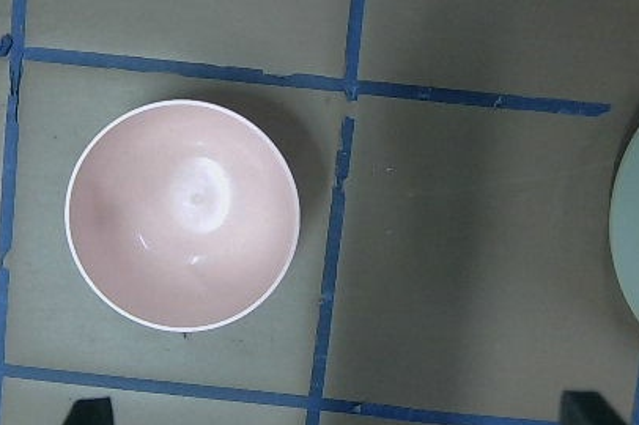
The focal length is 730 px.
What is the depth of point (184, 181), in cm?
51.7
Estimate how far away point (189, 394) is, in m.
0.54
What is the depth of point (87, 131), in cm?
52.4
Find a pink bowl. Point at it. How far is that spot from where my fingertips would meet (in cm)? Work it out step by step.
Where the fingertips would meet: at (331, 415), depth ≈ 16.0 cm
Pink bowl: at (181, 206), depth ≈ 51.9 cm
Ahead = object depth - fingertip depth = 51.9 - 16.0 = 35.9 cm
Right of the fingertips ≈ -7.9 cm
Down from the fingertips ≈ -2.0 cm
Total distance = √(ahead² + right² + down²) = √(35.9² + (-7.9)² + (-2.0)²) = 36.8 cm
